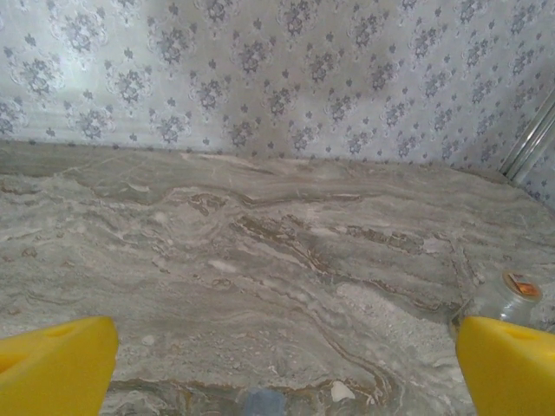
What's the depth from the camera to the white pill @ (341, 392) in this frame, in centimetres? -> ~30.4 centimetres
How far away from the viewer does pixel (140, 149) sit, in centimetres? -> ~55.4 centimetres
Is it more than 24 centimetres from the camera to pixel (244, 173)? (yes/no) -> yes
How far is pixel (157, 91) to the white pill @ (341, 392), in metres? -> ~0.470 metres
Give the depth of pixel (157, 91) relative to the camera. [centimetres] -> ~51.5 centimetres
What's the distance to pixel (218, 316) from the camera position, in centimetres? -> ~34.0 centimetres
